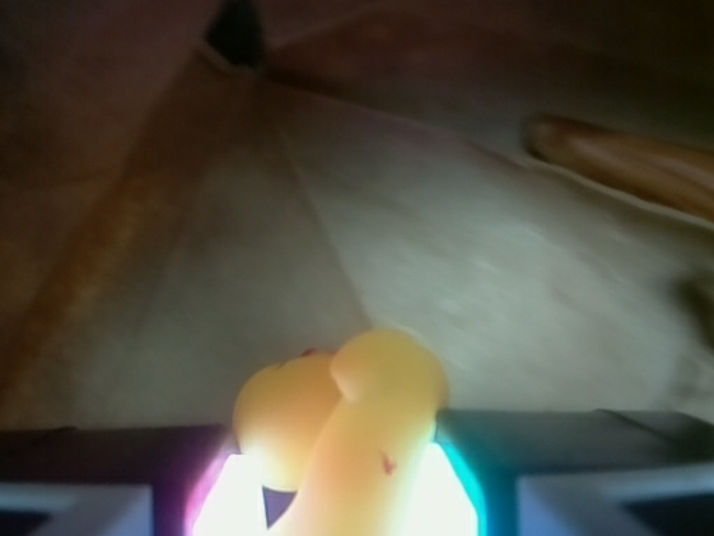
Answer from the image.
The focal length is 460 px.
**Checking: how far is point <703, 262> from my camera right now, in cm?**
7.9 cm.

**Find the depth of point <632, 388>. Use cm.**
8.3 cm.

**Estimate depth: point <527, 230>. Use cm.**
8.8 cm.

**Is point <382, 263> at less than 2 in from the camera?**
Nope.

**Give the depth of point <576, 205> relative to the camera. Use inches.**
3.4 in.

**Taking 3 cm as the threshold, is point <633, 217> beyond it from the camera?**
Yep.

